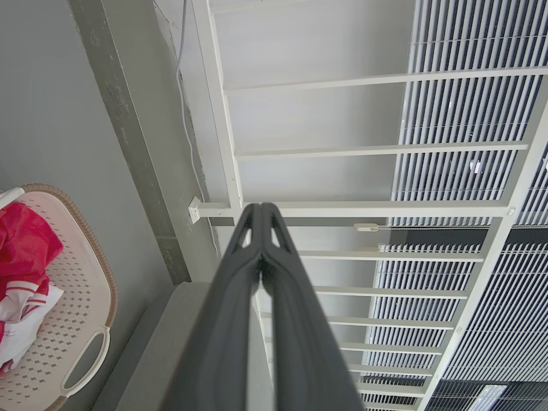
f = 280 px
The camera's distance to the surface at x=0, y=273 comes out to 349 millimeters.
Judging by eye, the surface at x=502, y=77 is 708 millimeters from the camera.
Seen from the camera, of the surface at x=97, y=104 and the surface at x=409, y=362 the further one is the surface at x=409, y=362.
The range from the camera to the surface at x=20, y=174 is 428 millimeters.
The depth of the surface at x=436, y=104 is 754 millimeters.
